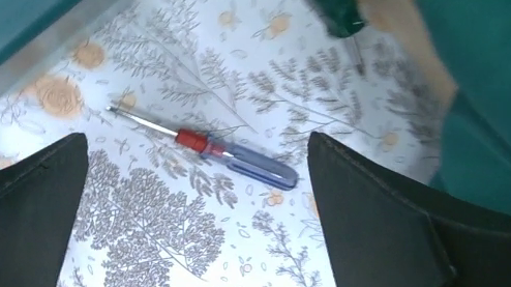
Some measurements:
Operator: Does the blue-red screwdriver at pixel column 227, row 150 sit on the left-hand side of the gripper in this picture?
Robot: no
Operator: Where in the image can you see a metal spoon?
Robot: not in frame
